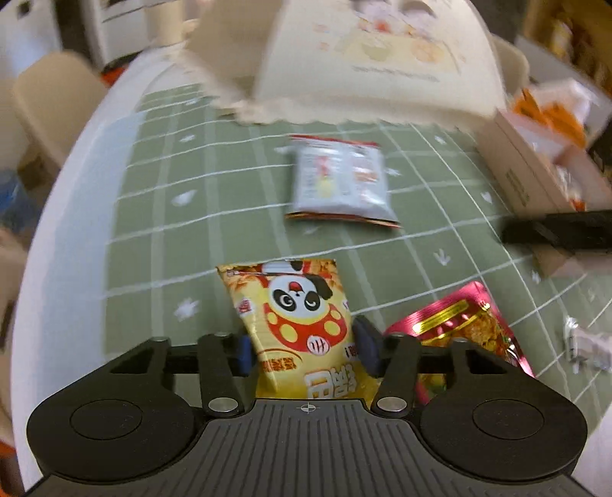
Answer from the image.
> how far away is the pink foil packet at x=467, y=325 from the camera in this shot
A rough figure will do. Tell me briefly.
It's 7 inches away.
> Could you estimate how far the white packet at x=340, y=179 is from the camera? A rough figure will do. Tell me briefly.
Close to 9 inches.
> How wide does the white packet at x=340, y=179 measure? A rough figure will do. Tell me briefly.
My estimate is 3 inches.
